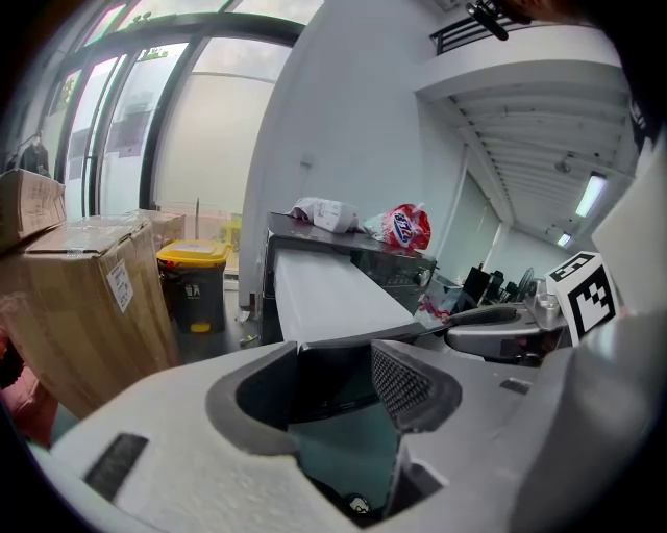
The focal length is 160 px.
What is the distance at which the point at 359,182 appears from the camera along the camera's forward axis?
1190 mm

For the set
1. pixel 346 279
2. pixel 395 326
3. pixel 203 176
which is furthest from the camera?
pixel 203 176

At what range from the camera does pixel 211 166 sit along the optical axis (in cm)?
94.8

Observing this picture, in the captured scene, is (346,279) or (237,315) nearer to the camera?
(346,279)

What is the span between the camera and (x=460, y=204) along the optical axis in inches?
74.96

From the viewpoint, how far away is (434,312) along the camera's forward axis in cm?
135.3

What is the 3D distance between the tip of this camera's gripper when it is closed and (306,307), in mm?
59

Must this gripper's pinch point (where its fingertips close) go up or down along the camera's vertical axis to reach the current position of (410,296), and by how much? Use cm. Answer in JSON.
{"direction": "down", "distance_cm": 6.0}

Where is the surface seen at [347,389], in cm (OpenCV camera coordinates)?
(1.3, 11.4, 11.8)

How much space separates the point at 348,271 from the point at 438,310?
5.612 feet

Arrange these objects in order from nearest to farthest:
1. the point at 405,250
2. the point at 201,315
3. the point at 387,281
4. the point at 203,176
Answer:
the point at 387,281 < the point at 405,250 < the point at 201,315 < the point at 203,176

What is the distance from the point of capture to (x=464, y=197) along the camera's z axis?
1.898m

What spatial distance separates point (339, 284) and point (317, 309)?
0.234 ft

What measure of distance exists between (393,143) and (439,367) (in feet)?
5.407

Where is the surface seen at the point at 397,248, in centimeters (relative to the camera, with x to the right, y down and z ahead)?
(23.8, -5.7, 54.9)

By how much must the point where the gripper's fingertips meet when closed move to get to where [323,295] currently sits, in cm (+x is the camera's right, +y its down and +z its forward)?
(-1.9, -1.5, 7.6)

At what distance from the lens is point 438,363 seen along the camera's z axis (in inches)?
2.49

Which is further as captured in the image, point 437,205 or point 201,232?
point 437,205

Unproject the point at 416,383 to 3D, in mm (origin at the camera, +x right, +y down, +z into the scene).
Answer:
(42, 61, 62)

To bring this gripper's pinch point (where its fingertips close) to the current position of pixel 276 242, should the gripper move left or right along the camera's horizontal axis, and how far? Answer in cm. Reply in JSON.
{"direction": "left", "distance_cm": 11.5}

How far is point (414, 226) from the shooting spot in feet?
1.906

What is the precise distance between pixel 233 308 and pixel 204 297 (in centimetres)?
43.2

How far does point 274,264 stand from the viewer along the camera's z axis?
294 mm

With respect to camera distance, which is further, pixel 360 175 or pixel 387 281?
pixel 360 175

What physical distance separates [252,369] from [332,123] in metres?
1.398

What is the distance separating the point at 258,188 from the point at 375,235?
0.837 meters

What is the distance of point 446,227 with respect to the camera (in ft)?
5.949
